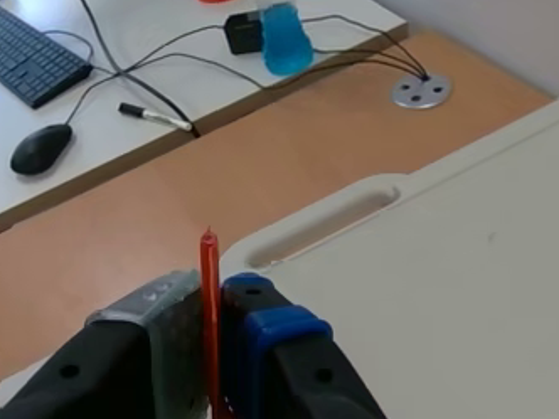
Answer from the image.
Q: If this photo were flipped upside down, would the mouse appear above the blue solution?
A: Yes
Q: Scanning the photo from top to bottom, do you reach the blue solution before the mouse?
A: Yes
Q: If the image is turned a quarter turn clockwise, does the blue solution end up higher or lower than the mouse?
A: Lower
